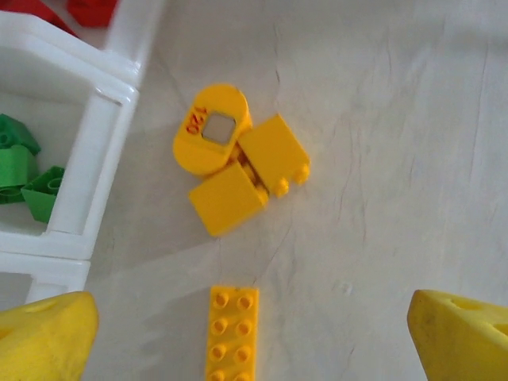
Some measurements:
- If every pixel's x is replaced by the image width minus x, which side of the green lego at (18, 164) does the chunky yellow plastic brick at (278, 158) land on, right or left?
- left
- Working right-to-left across the frame, which of the chunky yellow plastic brick at (278, 158) and the green plastic brick at (40, 192) gets handled last, the green plastic brick at (40, 192) or the chunky yellow plastic brick at (278, 158)?
- the green plastic brick
- To push the green lego at (18, 164) off the nearer of the photo's left and right edges, which side of it do I poke, right or left?
- right
